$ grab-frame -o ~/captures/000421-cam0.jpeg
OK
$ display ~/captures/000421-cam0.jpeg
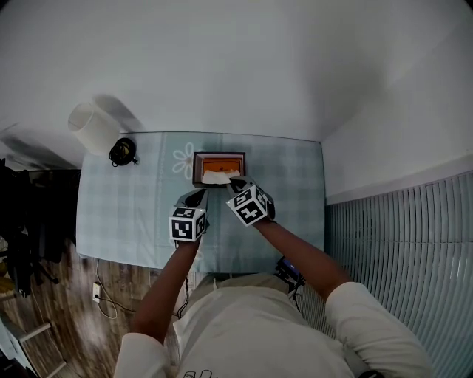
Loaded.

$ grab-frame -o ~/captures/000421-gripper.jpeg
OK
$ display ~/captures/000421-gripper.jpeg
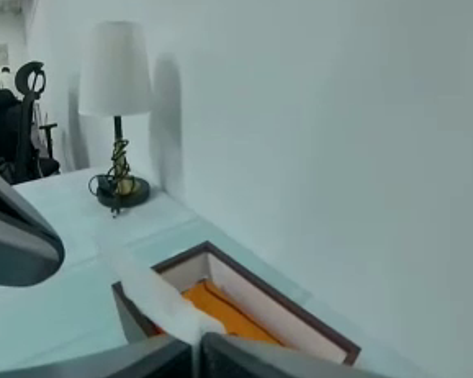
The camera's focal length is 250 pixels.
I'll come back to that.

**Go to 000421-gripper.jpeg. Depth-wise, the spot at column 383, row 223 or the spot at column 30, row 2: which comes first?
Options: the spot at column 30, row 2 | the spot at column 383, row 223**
the spot at column 383, row 223

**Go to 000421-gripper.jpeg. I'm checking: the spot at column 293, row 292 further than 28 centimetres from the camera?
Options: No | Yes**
Yes

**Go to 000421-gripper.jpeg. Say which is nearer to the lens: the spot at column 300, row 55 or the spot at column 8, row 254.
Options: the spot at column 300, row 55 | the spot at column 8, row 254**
the spot at column 8, row 254

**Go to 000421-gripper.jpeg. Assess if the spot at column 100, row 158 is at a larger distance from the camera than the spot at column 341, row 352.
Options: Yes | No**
Yes

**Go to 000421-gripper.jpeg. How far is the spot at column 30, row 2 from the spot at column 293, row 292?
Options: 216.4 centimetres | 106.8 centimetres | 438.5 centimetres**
438.5 centimetres

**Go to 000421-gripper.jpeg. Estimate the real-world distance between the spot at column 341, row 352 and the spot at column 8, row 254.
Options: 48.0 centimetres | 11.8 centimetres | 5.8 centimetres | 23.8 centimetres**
23.8 centimetres

